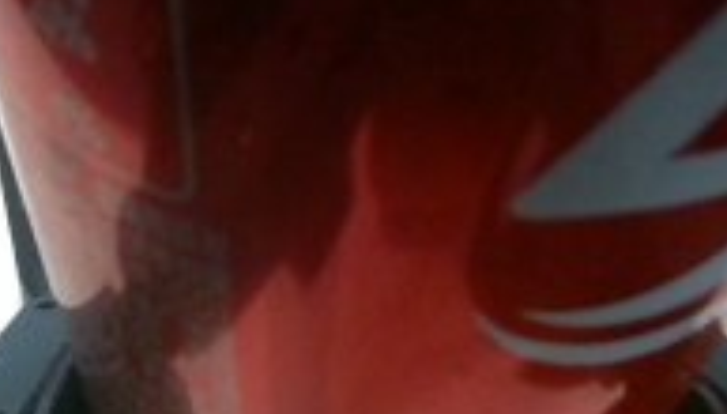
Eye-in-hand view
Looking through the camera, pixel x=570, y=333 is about 5.2 cm away.
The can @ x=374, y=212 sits 4.4 cm from the camera.
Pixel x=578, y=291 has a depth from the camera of 4.9 cm.
